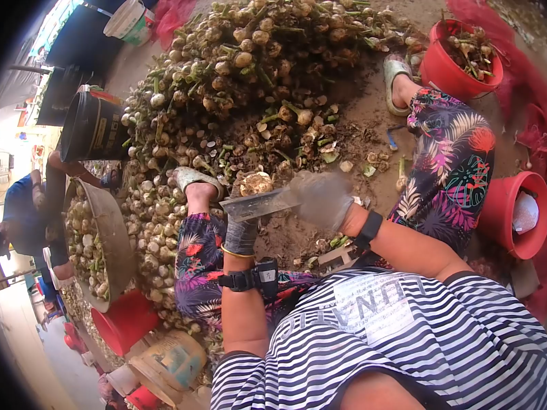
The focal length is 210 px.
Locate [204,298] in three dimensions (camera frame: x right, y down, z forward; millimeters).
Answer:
(-168, 218, 445)

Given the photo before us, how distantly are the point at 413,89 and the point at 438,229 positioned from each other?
404 millimetres

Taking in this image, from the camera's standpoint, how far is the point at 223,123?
0.753 metres

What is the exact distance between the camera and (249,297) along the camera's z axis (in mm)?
346

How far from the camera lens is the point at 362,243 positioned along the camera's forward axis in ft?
0.996

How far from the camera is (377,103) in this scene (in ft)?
1.898

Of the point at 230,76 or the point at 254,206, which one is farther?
the point at 230,76

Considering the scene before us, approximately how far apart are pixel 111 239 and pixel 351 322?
0.792 metres

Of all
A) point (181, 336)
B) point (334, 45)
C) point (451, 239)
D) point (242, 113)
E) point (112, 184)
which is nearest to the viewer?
point (451, 239)

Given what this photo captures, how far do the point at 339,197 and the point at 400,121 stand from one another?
1.105 feet

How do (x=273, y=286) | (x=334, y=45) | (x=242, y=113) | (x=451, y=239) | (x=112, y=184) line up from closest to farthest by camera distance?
(x=451, y=239), (x=273, y=286), (x=334, y=45), (x=242, y=113), (x=112, y=184)

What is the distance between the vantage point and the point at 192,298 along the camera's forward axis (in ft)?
1.457

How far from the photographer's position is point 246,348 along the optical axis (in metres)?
0.298

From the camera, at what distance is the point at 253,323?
1.069ft

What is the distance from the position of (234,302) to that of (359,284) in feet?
0.693

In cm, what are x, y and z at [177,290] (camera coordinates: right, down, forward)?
(-25.1, 21.3, 46.7)

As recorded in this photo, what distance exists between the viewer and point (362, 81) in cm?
58.2

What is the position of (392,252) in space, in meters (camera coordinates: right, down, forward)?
(0.181, 0.072, 0.279)

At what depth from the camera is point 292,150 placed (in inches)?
26.24

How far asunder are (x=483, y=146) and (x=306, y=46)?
1.886ft

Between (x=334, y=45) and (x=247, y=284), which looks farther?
(x=334, y=45)

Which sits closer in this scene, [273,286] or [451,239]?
[451,239]

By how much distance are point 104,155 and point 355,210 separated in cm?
121.9
